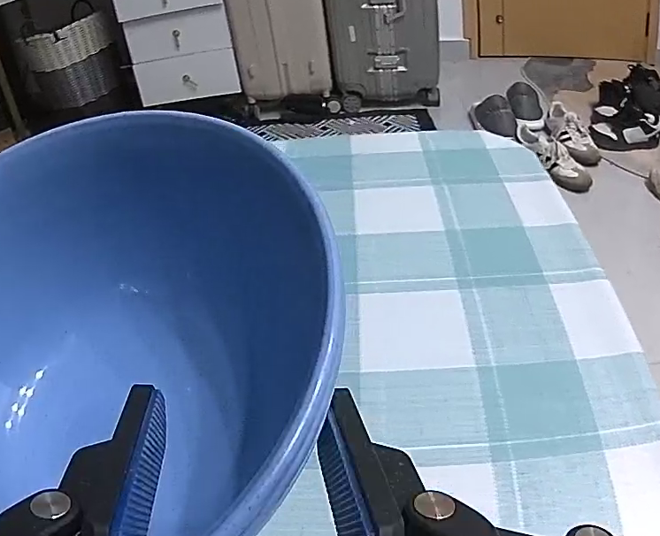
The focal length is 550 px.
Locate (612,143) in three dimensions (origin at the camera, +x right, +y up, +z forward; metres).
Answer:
(0.952, 0.400, 1.590)

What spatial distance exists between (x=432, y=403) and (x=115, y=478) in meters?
0.310

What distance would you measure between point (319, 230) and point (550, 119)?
1.760 meters

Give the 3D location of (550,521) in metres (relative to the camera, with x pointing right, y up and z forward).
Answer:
(0.140, -0.151, 0.284)

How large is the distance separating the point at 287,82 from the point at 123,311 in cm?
181.7

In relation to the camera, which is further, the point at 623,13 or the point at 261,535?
the point at 623,13

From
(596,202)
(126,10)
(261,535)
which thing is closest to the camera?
(261,535)

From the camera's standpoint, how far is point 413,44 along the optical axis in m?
1.773

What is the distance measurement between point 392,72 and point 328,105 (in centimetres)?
26.4

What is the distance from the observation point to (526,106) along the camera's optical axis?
5.639 feet

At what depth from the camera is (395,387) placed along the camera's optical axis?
1.235 feet

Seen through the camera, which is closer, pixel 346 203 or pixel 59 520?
pixel 59 520

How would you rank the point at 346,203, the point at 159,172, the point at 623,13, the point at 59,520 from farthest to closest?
1. the point at 623,13
2. the point at 346,203
3. the point at 159,172
4. the point at 59,520

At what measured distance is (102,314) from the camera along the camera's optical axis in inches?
7.60

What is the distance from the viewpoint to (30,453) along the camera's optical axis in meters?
0.161

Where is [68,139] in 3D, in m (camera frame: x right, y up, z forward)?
(-0.098, 0.050, 0.184)

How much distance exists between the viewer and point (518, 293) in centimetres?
44.1

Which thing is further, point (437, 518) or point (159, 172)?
point (159, 172)

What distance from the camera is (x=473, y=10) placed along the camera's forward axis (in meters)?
2.225

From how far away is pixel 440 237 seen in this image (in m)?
0.506

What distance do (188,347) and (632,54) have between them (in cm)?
288.9

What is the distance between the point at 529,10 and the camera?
2208 millimetres

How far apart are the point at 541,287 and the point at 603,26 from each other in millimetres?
2457
